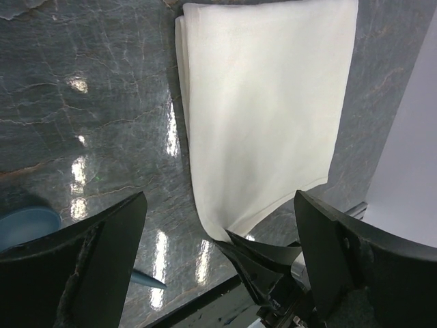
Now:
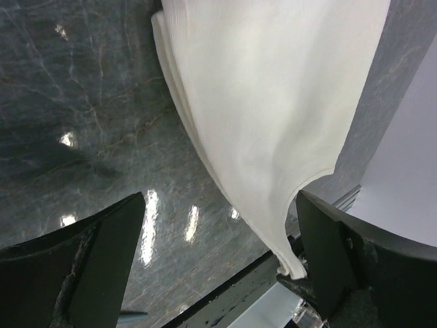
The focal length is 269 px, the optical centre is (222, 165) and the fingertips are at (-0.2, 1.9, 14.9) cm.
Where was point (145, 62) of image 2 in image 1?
[171, 53]
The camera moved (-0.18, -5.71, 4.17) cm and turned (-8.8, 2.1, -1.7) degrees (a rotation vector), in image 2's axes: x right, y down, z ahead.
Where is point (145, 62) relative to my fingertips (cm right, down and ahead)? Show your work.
Match in image 1: (171, 53)
Lens distortion: small
With the camera's turn undone = (171, 53) rotated by (8.8, -2.1, 1.7) degrees = (160, -2)
Disparity in y = -2 - 62 = -64 px
Pixels from centre = -2 - 165 = -167 px
Depth = (focal length * move down - pixels from centre * move ahead) / disparity = (269 * (-5.71) - (-167) * 4.17) / (-64) = (-1535.99 - (-696.39)) / (-64) = -839.6 / (-64) = 13.1 cm
Right of the camera = (x - centre x) * depth / focal length = (145 - 222) * 13.1 / 269 = -3.7 cm
Down from the camera = (y - centre y) * depth / focal length = (62 - 165) * 13.1 / 269 = -5.0 cm
Offset = (right, down, depth) - fingertips = (-3.7, -5.0, 13.1) - (-0.2, 1.9, 14.9) = (-3.5, -6.9, -1.8) cm
Between the fingers? no
